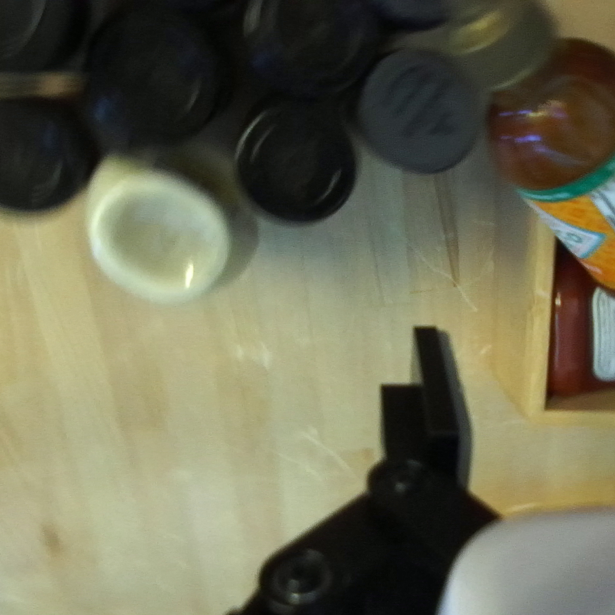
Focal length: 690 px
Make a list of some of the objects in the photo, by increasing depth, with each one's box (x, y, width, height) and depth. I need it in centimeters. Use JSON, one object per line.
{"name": "black-lidded jar", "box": [85, 1, 146, 150], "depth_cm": 22.9}
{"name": "black-lidded jar", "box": [243, 0, 141, 99], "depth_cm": 23.1}
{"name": "black-lidded jar", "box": [356, 49, 128, 125], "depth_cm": 23.8}
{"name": "black-lidded jar", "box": [236, 98, 121, 125], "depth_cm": 24.3}

